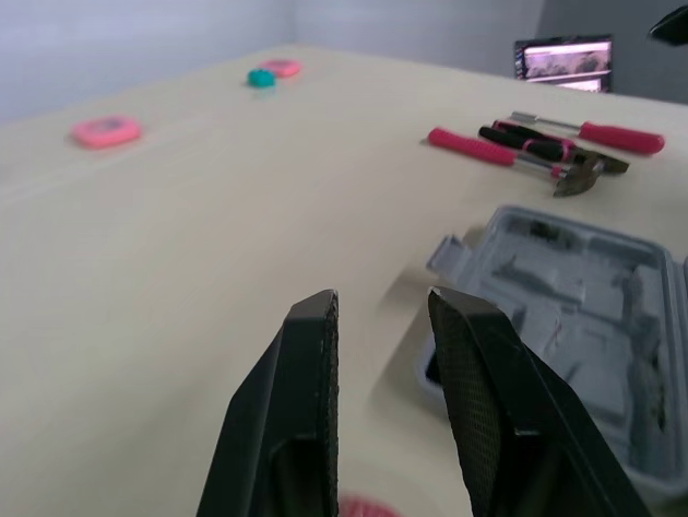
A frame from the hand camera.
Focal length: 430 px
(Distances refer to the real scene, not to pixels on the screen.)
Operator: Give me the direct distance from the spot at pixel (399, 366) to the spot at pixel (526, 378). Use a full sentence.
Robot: A straight line from the spot at pixel (399, 366) to the spot at pixel (526, 378) would be 15.9 cm long.
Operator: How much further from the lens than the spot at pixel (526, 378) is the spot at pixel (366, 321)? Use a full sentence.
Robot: The difference in camera distance, the spot at pixel (366, 321) minus the spot at pixel (526, 378), is 18.1 cm.
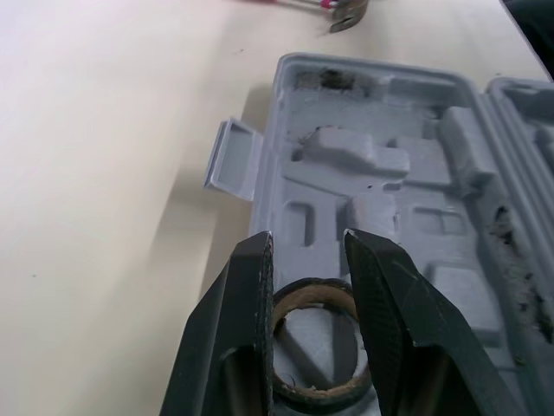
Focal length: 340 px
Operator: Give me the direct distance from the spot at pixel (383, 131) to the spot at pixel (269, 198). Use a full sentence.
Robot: A straight line from the spot at pixel (383, 131) to the spot at pixel (269, 198) would be 9.2 cm long.
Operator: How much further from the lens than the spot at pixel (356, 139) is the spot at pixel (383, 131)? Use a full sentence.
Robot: The difference in camera distance, the spot at pixel (383, 131) minus the spot at pixel (356, 139), is 2.7 cm.
